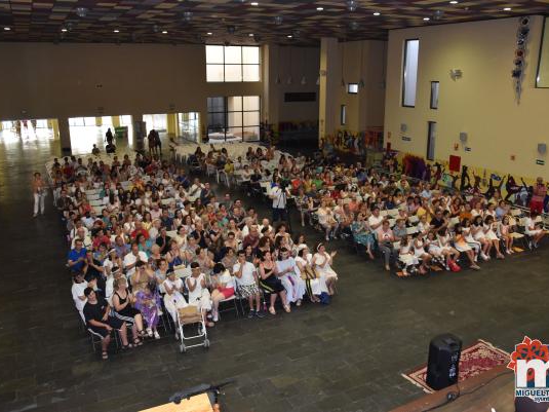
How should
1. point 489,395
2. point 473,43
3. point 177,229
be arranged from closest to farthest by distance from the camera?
point 489,395
point 177,229
point 473,43

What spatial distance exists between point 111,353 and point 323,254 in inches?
166

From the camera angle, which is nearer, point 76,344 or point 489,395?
point 489,395

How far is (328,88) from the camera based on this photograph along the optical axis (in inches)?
942

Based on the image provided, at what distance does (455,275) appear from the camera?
11042mm

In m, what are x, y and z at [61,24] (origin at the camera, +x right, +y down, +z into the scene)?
(-7.08, -6.03, 16.86)

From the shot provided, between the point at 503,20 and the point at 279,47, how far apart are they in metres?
15.8

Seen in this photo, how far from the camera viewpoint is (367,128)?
1044 inches

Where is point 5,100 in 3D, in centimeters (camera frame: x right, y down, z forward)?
(-1321, -519, 2500)

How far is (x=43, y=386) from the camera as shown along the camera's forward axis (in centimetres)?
719

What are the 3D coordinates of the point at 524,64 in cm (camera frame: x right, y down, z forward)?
(773, -437, 1557)

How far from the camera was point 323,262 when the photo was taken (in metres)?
9.80

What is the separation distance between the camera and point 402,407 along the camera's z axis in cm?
610

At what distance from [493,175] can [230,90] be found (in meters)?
17.3

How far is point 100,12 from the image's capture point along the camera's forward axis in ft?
46.1

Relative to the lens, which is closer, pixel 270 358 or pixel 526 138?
pixel 270 358

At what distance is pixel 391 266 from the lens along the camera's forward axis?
11546 mm

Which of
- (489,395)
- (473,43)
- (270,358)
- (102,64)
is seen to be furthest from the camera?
(102,64)

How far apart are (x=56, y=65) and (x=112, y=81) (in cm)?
276

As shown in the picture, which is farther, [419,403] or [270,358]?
[270,358]

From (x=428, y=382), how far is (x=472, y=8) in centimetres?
1082

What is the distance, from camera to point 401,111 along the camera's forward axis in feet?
68.9

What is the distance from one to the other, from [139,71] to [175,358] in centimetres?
2253
